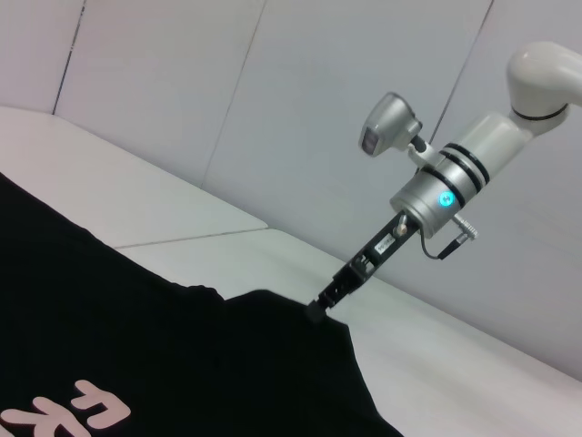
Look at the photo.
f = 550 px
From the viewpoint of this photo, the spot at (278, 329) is 54.6cm away.
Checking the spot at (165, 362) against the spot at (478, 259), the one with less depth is the spot at (165, 362).
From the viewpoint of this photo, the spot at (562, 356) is 83.0cm away.
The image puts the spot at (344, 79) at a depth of 90.1cm.
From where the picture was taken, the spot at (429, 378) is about 60.1cm away.
